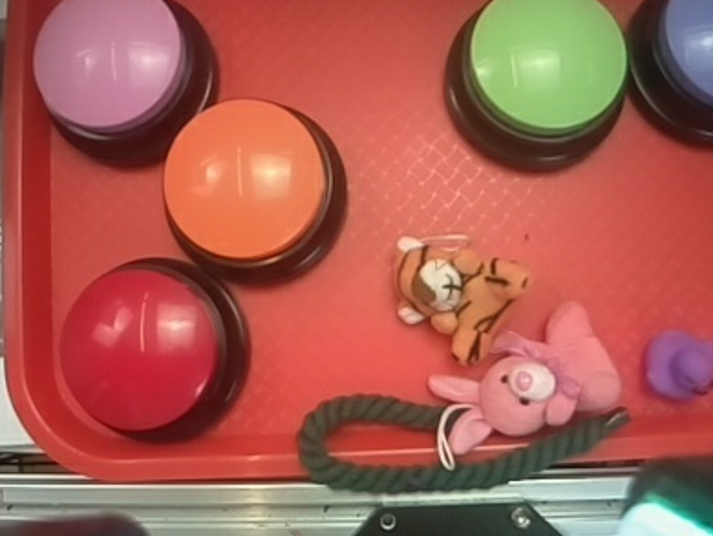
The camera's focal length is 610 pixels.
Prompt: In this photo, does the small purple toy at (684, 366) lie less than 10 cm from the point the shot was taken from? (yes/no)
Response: no

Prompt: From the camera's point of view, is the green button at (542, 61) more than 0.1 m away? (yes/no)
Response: yes

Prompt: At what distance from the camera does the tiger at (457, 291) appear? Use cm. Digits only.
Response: 25.8

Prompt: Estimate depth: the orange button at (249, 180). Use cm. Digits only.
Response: 26.7

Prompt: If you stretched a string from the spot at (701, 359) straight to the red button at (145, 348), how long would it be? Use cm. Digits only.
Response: 24.7

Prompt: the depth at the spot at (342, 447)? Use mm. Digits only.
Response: 278

